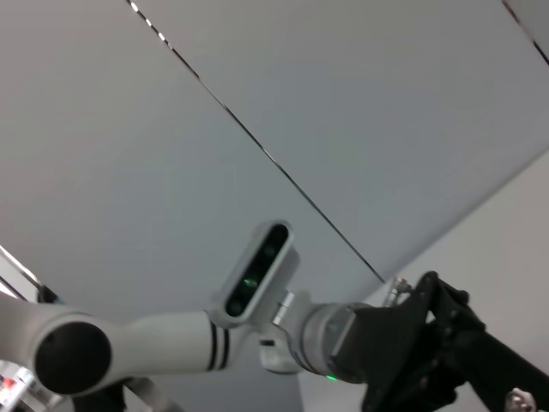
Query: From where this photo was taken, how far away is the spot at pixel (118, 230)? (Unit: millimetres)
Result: 817 millimetres
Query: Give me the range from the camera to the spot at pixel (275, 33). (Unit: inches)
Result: 29.7 inches
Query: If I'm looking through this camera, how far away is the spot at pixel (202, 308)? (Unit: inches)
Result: 33.7 inches
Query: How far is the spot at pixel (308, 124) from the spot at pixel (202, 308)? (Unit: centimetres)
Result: 34.5 centimetres
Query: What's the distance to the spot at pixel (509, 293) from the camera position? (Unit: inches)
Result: 24.0 inches
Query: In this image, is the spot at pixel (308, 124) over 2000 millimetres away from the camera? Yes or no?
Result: no
